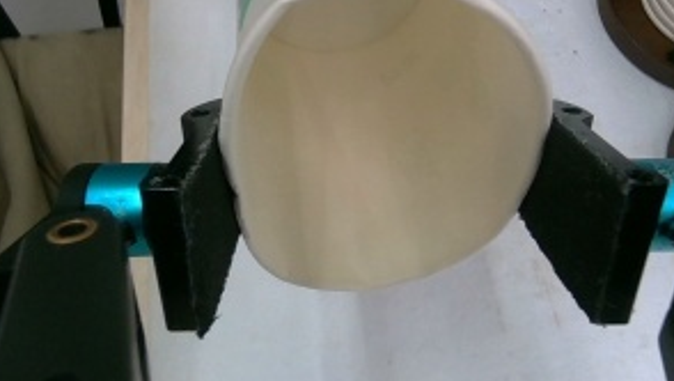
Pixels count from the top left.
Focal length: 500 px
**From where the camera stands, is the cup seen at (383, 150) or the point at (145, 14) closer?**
the cup seen at (383, 150)

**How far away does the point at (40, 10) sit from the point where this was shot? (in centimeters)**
101.6 cm

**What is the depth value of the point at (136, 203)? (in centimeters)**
7.6 cm

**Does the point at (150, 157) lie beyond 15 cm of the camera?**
yes

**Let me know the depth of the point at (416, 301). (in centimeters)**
20.8 cm

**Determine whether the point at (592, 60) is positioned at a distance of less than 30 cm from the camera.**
yes

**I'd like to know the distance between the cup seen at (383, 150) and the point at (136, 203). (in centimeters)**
6.0 cm

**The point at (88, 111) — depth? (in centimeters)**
34.5 cm

